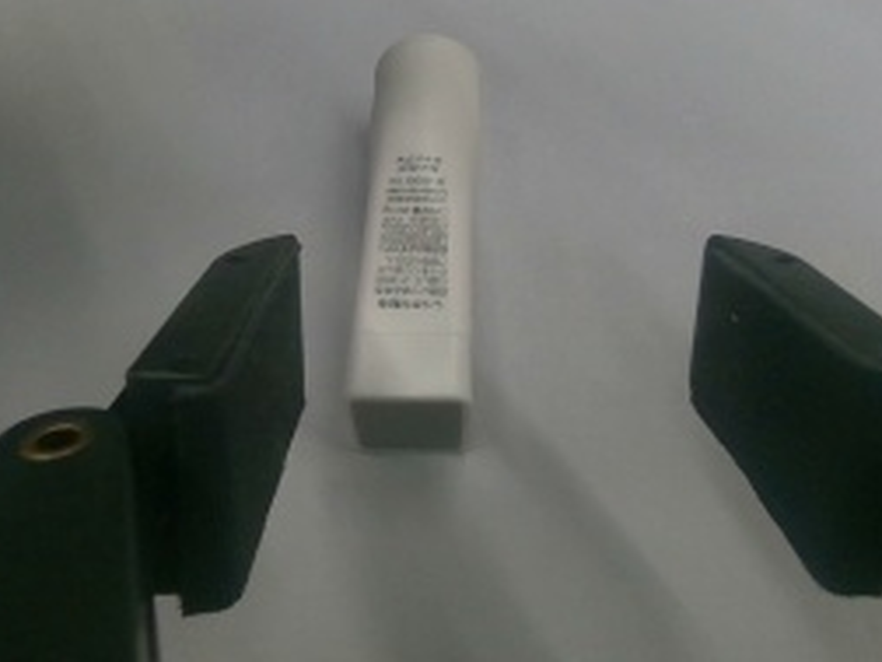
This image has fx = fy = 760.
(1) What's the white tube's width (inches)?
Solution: 0.7
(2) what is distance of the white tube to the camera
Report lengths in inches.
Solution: 5.0
